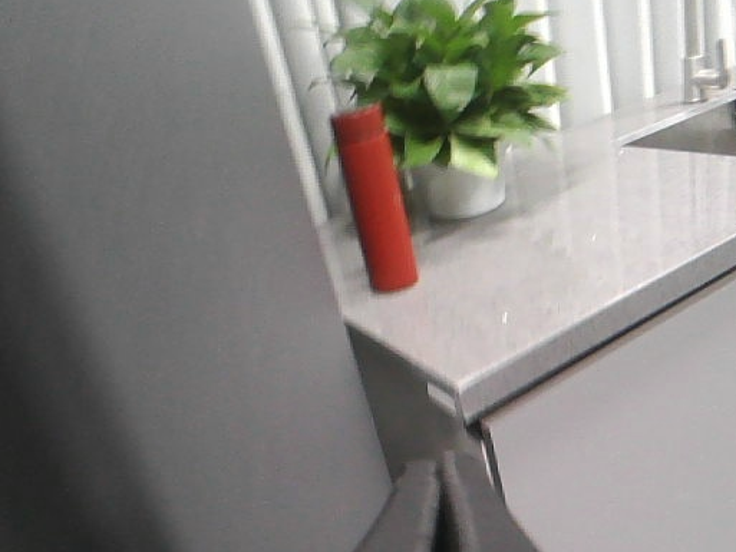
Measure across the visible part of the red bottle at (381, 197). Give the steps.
Real size ≈ 6.9 cm
Edges: (351, 205), (401, 193)
Size in the image = √((401 − 351)² + (205 − 193)²) = 51 px
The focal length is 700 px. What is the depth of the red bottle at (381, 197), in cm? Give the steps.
Depth = focal length × real size ÷ size in the image = 700 × 6.9 ÷ 51 = 94.7 cm
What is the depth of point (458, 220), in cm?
113.9
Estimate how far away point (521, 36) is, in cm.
103.7
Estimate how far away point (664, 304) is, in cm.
86.5
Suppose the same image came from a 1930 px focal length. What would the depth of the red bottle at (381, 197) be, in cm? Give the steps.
Depth = focal length × real size ÷ size in the image = 1930 × 6.9 ÷ 51 = 261.1 cm
